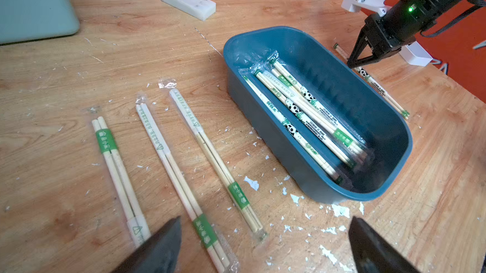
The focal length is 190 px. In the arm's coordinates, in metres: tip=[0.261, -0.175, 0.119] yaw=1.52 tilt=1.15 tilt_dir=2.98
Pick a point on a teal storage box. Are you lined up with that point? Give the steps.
Teal storage box: at (282, 30)
Spot straight below the gripper: (237, 249)
Gap right in the picture ≈ 0.043 m
Gap up in the picture ≈ 0.276 m
Picture right, in the arm's axes = (cos(yaw), sin(yaw)) = (cos(1.52), sin(1.52)) = (0.051, 0.999)
Picture up, in the arm's axes = (-sin(yaw), cos(yaw)) = (-0.999, 0.051)
Move = gap right × picture right + gap up × picture up = 0.043 × (0.051, 0.999) + 0.276 × (-0.999, 0.051) = (-0.274, 0.057) m
Target = tip + move = (0.261, -0.175) + (-0.274, 0.057) = (-0.013, -0.118) m
Distance to move = √((-0.274)² + 0.057²) = 0.280 m
Lined up (within 0.02 m)? 0.280 ≥ 0.02, so no
